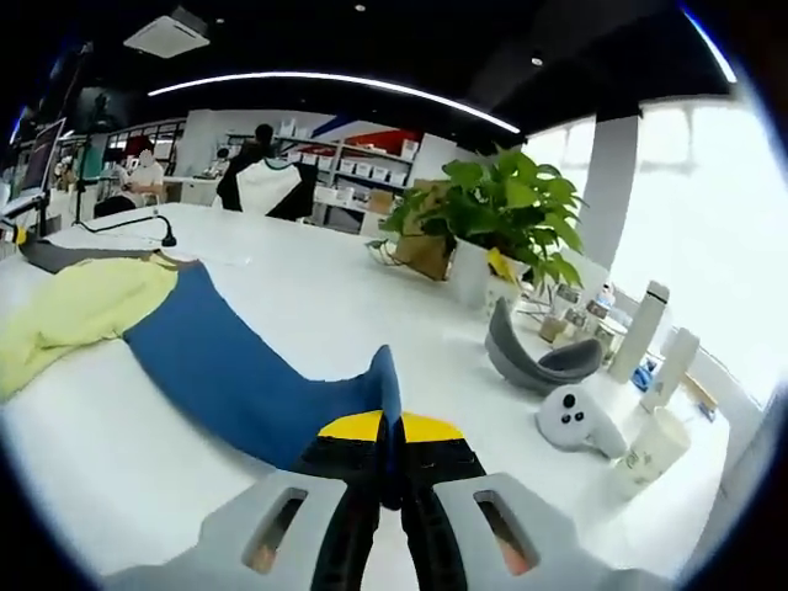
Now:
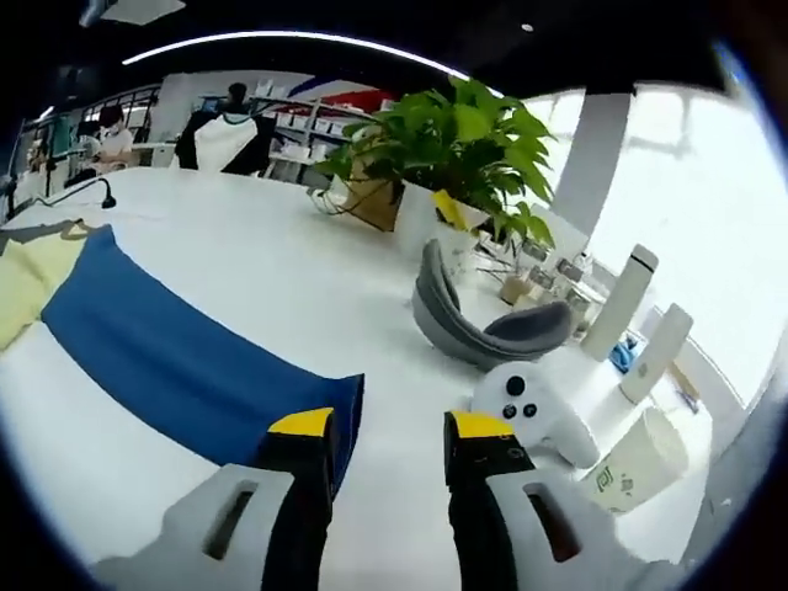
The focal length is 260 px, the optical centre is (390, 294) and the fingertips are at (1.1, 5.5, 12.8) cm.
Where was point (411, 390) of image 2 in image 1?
[496, 411]
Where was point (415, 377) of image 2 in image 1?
[494, 403]
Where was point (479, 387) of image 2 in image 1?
[543, 404]
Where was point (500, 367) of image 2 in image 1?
[557, 389]
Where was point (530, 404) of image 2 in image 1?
[579, 412]
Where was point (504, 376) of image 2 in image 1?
[561, 394]
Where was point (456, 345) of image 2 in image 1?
[523, 376]
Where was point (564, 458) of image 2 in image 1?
[602, 453]
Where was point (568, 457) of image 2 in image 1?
[604, 450]
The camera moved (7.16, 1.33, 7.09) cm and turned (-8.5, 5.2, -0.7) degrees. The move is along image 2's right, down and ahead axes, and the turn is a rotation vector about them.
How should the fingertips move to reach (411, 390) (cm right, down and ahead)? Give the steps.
Match in image 1: (496, 411)
Lens distortion: too large to triangulate
Estimated depth ~ 18.8 cm
Right of the camera ~ 1.6 cm
Down from the camera ~ 7.4 cm
From the fingertips = (right, down, depth) - fingertips = (1.6, 7.4, 18.8) - (1.1, 5.5, 12.8) = (0.5, 1.9, 6.0) cm
Would closing now pinch that exact spot? no
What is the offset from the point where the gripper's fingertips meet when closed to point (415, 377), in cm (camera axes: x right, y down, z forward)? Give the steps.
Match in image 1: (494, 403)
Lens distortion: too large to triangulate
Estimated depth ~ 20.2 cm
Right of the camera ~ 2.0 cm
Down from the camera ~ 6.7 cm
From the fingertips = (right, down, depth) - fingertips = (2.0, 6.7, 20.2) - (1.1, 5.5, 12.8) = (0.9, 1.2, 7.4) cm
Would closing now pinch that exact spot? no
